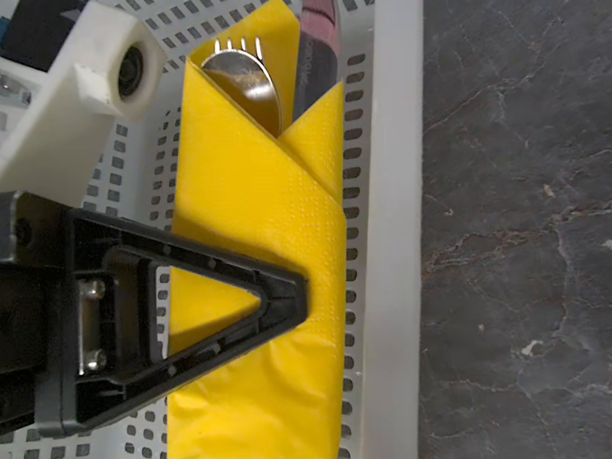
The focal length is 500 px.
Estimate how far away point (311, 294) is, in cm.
16.7
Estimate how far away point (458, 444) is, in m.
0.203
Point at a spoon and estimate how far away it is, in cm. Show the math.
Position in the image: (250, 81)
Edges: (217, 53), (279, 111)
Span in pixels = √((279 − 217)² + (111 − 53)²) = 85 px
True span ≈ 3.2 cm
Distance from the camera = focal length × true span / span in pixels = 500 × 3.2 / 85 = 18.8 cm
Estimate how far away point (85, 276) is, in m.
0.156
